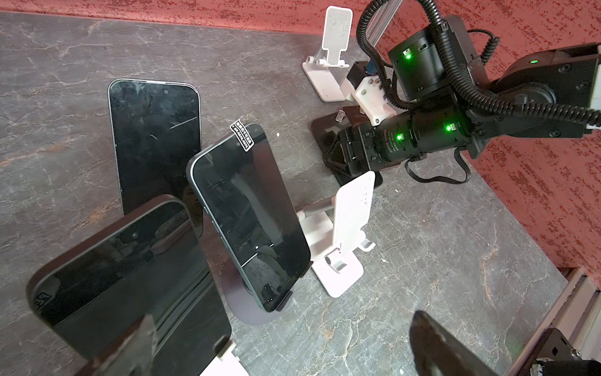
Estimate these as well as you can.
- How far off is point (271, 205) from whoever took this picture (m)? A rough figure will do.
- About 0.22 m.
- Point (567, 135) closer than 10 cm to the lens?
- No.
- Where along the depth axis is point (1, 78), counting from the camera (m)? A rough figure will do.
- About 0.30 m.
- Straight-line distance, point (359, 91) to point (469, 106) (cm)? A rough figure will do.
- About 15 cm.
